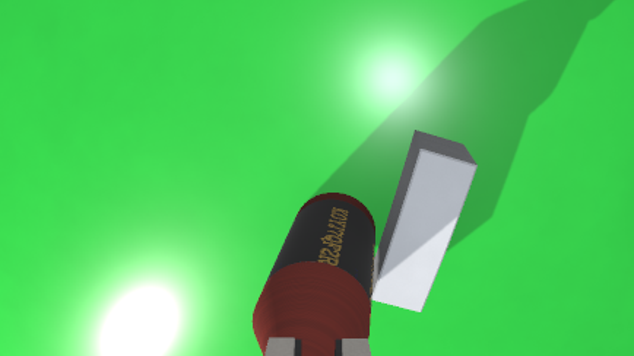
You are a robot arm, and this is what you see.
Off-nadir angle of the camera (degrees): 20
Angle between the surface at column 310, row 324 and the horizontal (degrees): 63
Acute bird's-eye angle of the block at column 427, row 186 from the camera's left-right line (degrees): 77
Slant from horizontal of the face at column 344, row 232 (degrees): 90
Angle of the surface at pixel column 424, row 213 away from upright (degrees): 90
